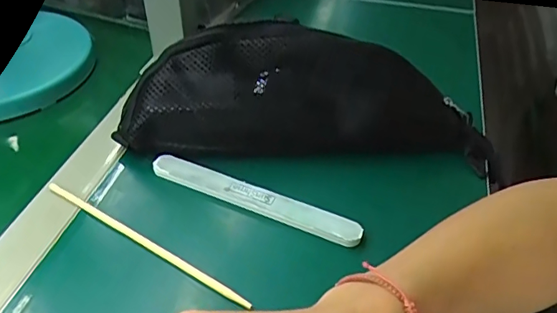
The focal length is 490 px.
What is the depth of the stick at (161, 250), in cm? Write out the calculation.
Endpoints: (49, 184), (251, 307)
Real span ≈ 16.7 cm
Span in the image = √((251 − 49)² + (307 − 184)²) = 237 px
Distance from the camera = focal length × real span / span in the image = 490 × 16.7 / 237 = 34.5 cm
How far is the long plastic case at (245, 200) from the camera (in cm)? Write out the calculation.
Endpoints: (154, 160), (361, 238)
Real span ≈ 16.9 cm
Span in the image = √((361 − 154)² + (238 − 160)²) = 221 px
Distance from the camera = focal length × real span / span in the image = 490 × 16.9 / 221 = 37.5 cm
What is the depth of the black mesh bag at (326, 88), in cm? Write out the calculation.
Endpoints: (117, 126), (493, 151)
Real span ≈ 31.5 cm
Span in the image = √((493 − 117)² + (151 − 126)²) = 377 px
Distance from the camera = focal length × real span / span in the image = 490 × 31.5 / 377 = 40.9 cm
